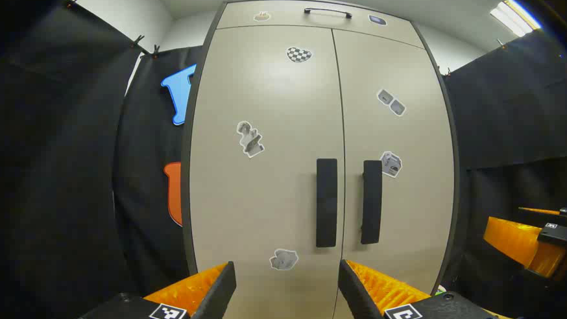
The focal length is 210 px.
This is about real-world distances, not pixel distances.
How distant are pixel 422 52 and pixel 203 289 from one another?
0.585 m

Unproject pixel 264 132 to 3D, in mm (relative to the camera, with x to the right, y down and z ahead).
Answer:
(-29, -47, 314)

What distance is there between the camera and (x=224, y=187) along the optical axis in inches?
11.89

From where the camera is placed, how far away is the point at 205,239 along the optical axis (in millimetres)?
292

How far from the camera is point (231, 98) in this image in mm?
319

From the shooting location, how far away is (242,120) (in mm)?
315

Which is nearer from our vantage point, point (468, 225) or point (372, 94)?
point (372, 94)

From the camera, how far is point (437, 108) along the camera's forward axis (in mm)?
322

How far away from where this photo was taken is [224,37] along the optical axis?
339mm

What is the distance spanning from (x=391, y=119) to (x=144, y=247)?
90.3 centimetres

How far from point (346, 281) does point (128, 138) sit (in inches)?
34.36

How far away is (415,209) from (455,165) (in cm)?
14.2

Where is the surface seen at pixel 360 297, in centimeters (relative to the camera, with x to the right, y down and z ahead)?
(4.3, 8.8, 8.6)

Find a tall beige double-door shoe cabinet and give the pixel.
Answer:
(269,198)

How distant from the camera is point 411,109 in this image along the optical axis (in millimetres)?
327

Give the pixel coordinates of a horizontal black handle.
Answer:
[327, 11]

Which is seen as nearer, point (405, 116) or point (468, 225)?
point (405, 116)

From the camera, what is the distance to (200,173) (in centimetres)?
30.2
